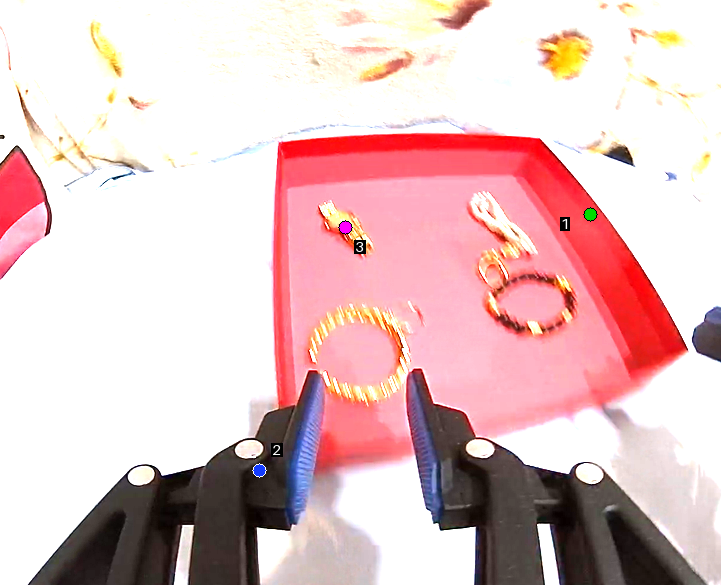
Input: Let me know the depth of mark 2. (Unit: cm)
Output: 7
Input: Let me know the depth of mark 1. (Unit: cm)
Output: 25
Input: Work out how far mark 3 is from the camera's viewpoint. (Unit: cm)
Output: 27
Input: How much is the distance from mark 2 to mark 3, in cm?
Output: 21
